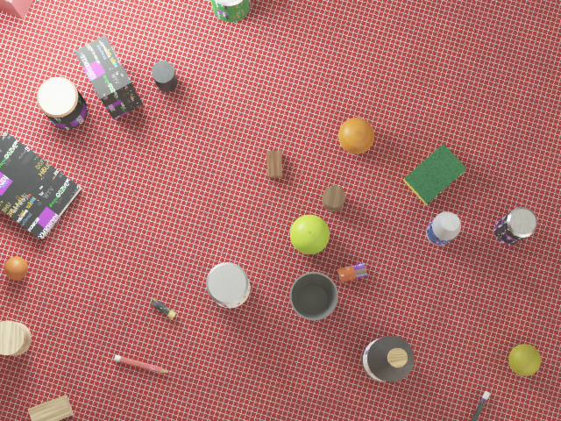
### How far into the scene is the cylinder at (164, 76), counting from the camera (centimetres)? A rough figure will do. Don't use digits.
two hundred sixteen centimetres

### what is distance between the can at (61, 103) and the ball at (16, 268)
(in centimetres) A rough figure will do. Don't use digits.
thirty-one centimetres

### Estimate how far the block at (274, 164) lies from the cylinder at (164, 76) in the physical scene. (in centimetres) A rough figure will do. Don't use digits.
twenty-six centimetres

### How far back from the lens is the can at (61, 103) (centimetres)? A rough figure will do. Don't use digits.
two hundred twelve centimetres

